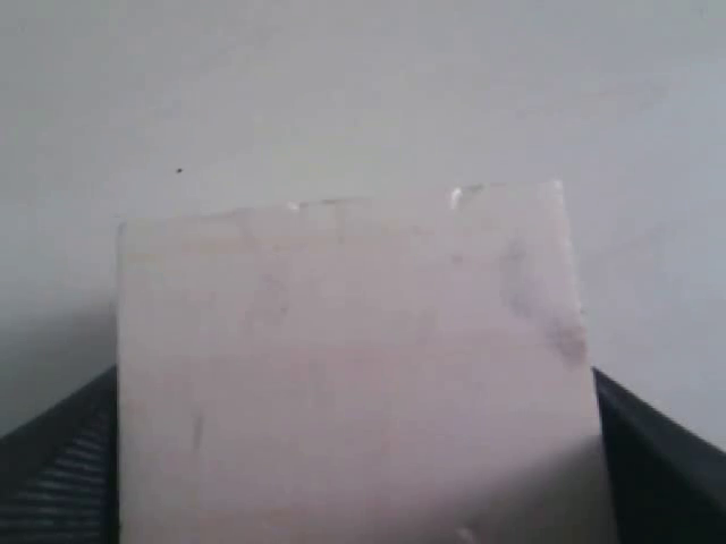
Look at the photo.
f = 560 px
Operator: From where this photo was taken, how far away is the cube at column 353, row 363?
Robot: about 81 mm
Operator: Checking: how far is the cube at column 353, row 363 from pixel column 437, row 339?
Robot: about 13 mm
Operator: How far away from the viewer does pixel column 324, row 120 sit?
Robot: about 185 mm
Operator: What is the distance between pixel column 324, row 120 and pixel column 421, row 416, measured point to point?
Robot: about 126 mm
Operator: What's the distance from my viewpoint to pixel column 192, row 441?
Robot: about 79 mm
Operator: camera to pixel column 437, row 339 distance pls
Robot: about 81 mm
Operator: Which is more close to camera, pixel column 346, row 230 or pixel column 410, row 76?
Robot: pixel column 346, row 230
